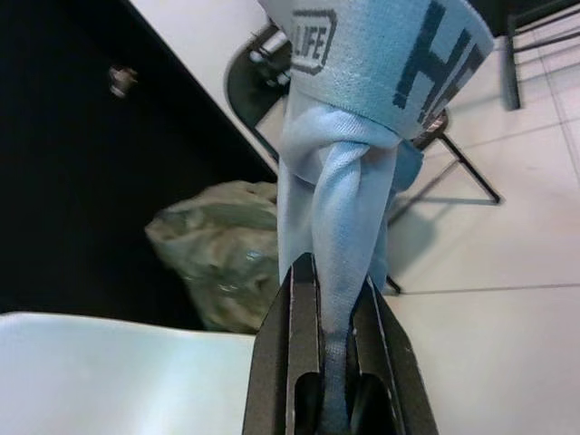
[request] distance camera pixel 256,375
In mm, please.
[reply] 69 mm
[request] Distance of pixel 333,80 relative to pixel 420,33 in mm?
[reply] 21 mm
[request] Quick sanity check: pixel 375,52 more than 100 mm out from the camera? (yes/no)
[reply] no
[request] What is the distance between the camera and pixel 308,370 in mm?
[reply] 68 mm
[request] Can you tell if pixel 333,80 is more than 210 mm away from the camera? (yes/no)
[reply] no
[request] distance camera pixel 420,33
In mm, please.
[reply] 80 mm
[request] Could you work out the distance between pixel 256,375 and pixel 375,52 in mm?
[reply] 73 mm
